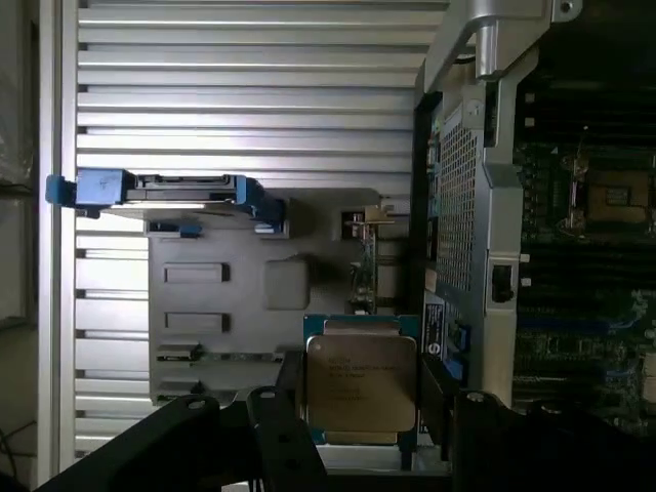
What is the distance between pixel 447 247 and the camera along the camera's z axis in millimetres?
291

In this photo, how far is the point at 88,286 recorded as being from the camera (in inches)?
15.44

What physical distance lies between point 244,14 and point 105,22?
137 millimetres

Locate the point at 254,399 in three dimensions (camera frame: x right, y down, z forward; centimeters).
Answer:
(-1.8, 3.8, 10.2)

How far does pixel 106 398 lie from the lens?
39.5cm

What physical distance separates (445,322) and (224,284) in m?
0.205

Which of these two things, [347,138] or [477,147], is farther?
[347,138]

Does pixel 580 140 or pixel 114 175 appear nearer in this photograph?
pixel 114 175

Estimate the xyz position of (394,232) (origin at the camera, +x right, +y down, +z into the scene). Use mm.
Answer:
(63, -18, 381)

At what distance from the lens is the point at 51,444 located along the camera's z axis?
15.49 inches

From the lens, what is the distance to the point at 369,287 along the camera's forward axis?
0.304 meters

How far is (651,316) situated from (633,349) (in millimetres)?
33

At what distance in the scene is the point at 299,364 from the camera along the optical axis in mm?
135

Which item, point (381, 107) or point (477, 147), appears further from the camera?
point (381, 107)

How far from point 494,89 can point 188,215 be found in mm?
222

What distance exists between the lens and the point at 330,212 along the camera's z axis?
14.80 inches

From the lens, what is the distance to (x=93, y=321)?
0.393 m
